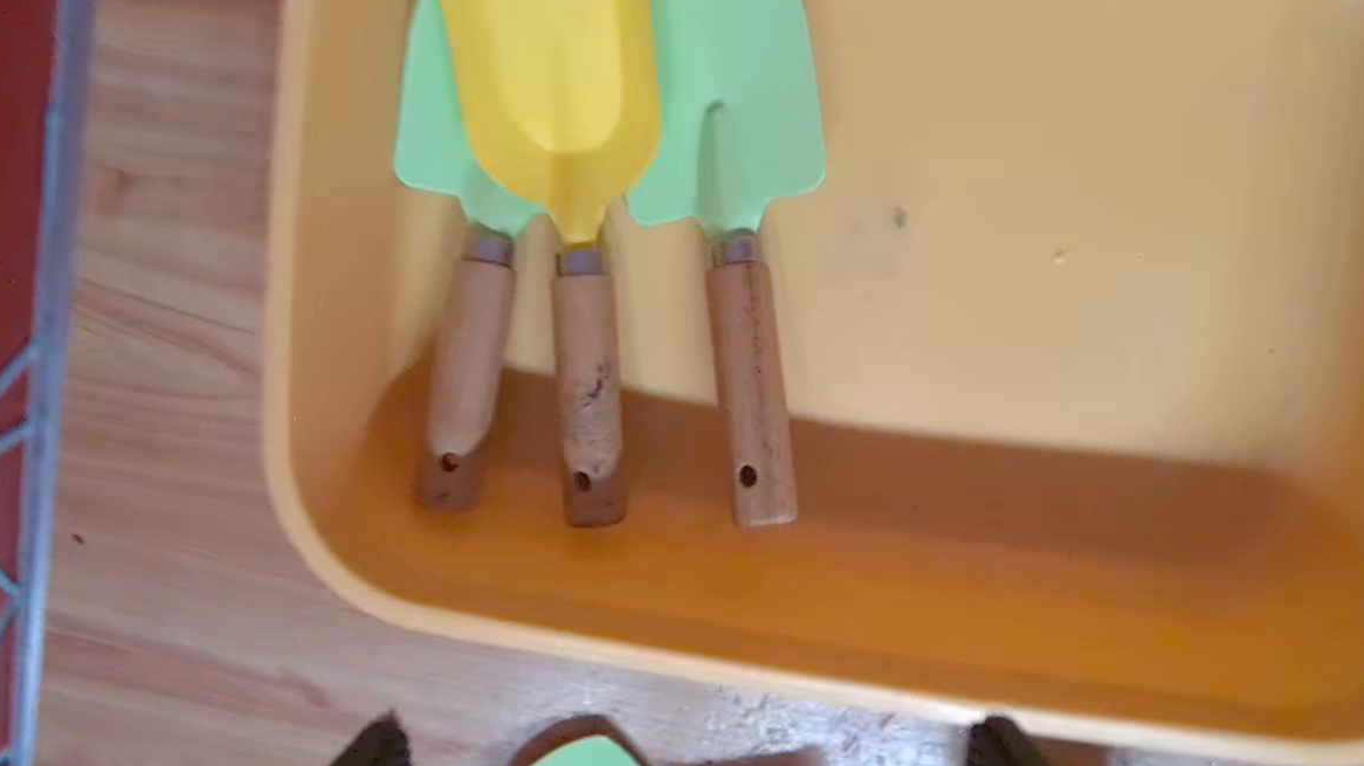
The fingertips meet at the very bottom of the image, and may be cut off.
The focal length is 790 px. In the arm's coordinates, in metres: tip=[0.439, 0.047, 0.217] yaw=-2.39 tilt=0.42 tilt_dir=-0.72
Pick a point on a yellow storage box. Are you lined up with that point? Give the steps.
Yellow storage box: pixel (1125, 220)
Where the gripper would land: (704, 436)
Error right in the picture: about 0.145 m
Error up in the picture: about 0.071 m
Picture right, in the arm's axes = (cos(yaw), sin(yaw)) = (cos(-2.39), sin(-2.39)) = (-0.731, -0.683)
Picture up, in the arm's axes = (-sin(yaw), cos(yaw)) = (0.683, -0.731)
Move = error right * picture right + error up * picture up = 0.145 * (-0.731, -0.683) + 0.071 * (0.683, -0.731) = (-0.058, -0.151) m
New position = tip + move = (0.439, 0.047) + (-0.058, -0.151) = (0.381, -0.104) m
Distance to move = sqrt((-0.058)^2 + (-0.151)^2) = 0.162 m
Lined up (within 0.02 m)? 0.162 >= 0.02, so no
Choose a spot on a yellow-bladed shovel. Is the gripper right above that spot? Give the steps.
Yellow-bladed shovel: pixel (551, 49)
Where the gripper would land: (704, 436)
Error right in the picture: about -0.047 m
Error up in the picture: about 0.122 m
Picture right, in the arm's axes = (cos(yaw), sin(yaw)) = (cos(-2.39), sin(-2.39)) = (-0.731, -0.683)
Picture up, in the arm's axes = (-sin(yaw), cos(yaw)) = (0.683, -0.731)
Move = error right * picture right + error up * picture up = -0.047 * (-0.731, -0.683) + 0.122 * (0.683, -0.731) = (0.118, -0.057) m
New position = tip + move = (0.439, 0.047) + (0.118, -0.057) = (0.557, -0.010) m
Distance to move = sqrt(0.118^2 + (-0.057)^2) = 0.131 m
Lined up (within 0.02 m)? 0.131 >= 0.02, so no
